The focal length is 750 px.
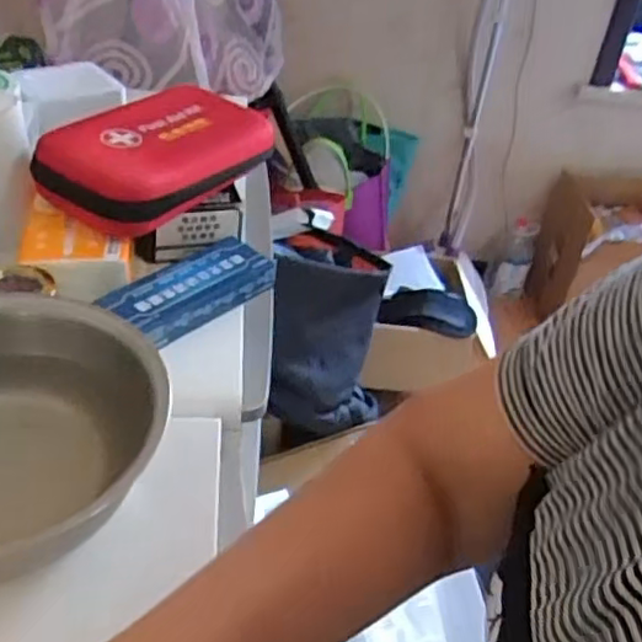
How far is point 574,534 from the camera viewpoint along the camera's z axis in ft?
0.983

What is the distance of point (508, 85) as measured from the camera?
1.837 m

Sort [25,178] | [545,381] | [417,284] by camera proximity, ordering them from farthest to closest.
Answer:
[417,284] → [25,178] → [545,381]

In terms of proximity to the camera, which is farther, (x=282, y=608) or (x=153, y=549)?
(x=153, y=549)

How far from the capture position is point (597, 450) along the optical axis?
30.6 centimetres

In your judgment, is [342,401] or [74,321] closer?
[74,321]

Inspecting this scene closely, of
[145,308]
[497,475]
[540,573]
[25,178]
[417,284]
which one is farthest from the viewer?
[417,284]

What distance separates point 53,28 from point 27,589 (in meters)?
0.645

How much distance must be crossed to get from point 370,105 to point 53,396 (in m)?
1.636

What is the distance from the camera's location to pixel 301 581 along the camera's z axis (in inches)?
14.46

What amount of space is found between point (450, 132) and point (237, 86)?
1.019 meters

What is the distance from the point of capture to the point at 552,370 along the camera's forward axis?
34.5 centimetres

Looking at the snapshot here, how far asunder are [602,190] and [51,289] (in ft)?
6.180

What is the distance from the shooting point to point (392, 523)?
1.259 feet

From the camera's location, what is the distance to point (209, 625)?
0.336m

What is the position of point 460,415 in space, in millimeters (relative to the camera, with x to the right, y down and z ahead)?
(72, 49, 394)

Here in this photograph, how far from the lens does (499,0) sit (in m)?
1.655

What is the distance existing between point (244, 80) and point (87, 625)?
3.044ft

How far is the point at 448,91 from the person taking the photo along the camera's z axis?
6.594ft

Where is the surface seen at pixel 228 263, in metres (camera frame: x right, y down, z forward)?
(-0.081, -0.050, 0.652)

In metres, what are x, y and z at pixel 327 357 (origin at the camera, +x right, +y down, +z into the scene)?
(0.012, 0.064, 1.332)

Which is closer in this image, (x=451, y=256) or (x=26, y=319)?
(x=26, y=319)

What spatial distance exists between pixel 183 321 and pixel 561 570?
38.3cm
